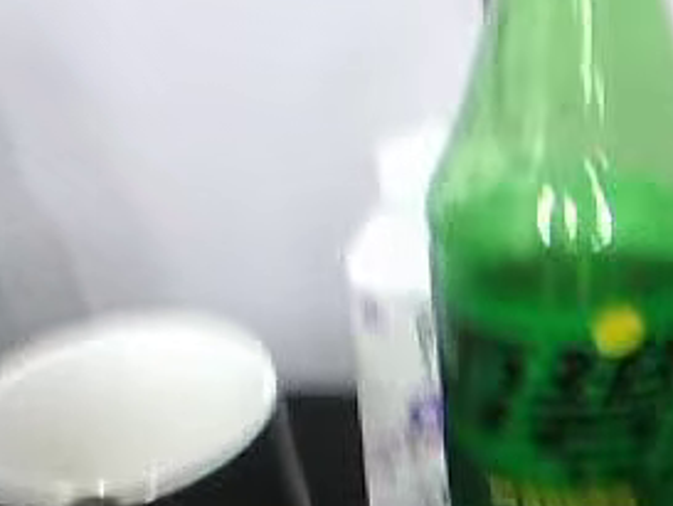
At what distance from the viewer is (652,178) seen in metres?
0.239

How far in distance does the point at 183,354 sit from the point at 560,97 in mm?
209

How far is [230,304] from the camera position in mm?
555

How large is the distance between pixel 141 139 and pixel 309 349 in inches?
4.56

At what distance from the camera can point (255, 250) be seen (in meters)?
0.537

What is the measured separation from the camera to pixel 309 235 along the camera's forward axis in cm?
52.7

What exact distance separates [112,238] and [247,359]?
171mm

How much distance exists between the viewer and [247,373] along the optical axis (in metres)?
0.401

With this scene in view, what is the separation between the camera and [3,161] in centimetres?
55.0

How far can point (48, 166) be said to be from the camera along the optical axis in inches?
21.46

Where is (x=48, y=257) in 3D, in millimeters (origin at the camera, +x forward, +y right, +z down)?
(568, -127, 3)

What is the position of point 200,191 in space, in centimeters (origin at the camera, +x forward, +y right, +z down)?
(53.1, -5.7, -2.6)

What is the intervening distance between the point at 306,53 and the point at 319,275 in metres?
0.099

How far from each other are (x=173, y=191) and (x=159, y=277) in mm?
45

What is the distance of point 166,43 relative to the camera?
1.650 ft

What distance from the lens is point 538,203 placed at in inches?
9.42

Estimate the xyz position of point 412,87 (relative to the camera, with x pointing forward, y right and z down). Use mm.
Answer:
(481, 30, -65)
